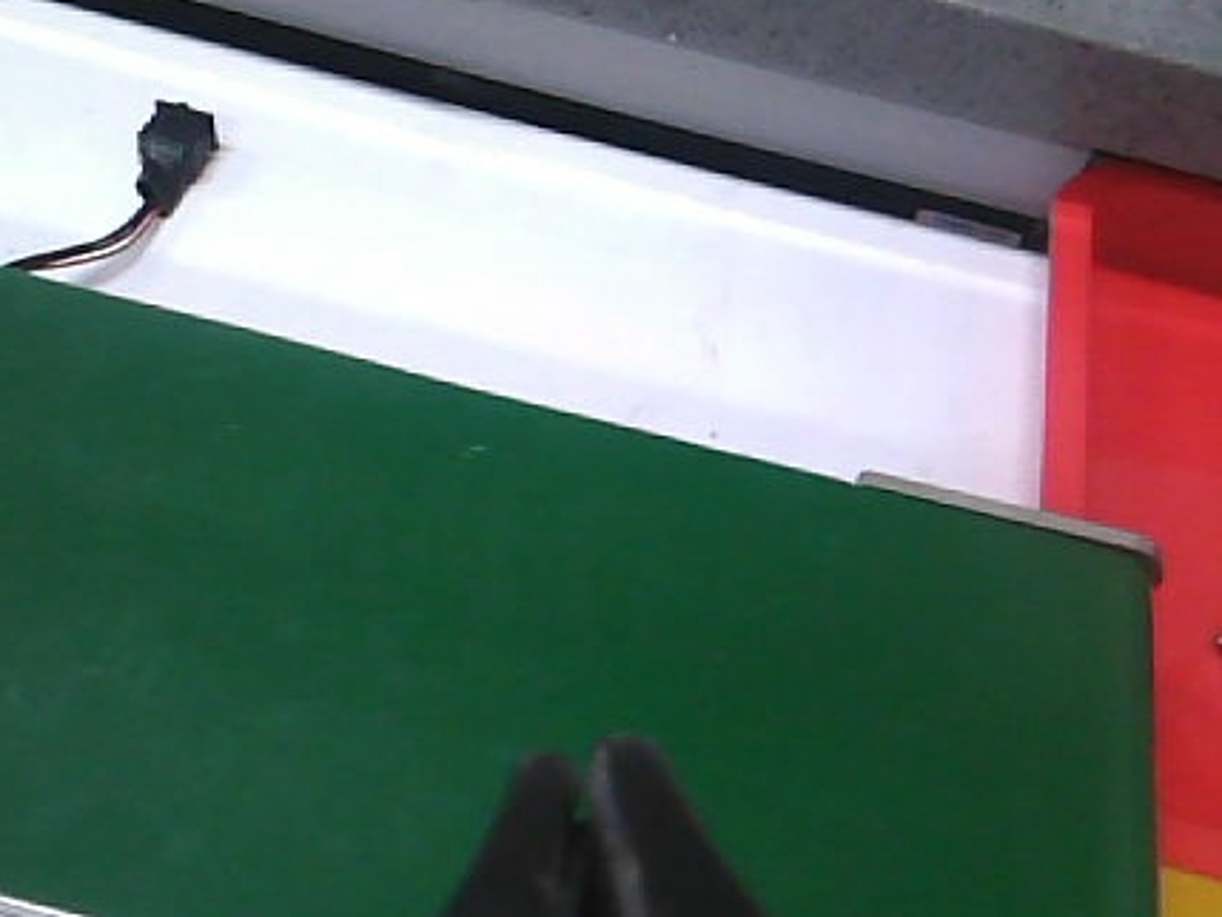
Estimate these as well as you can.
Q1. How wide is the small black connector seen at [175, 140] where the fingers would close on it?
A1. Roughly 0.9 inches

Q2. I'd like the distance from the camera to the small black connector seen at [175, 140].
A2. Roughly 18.5 inches

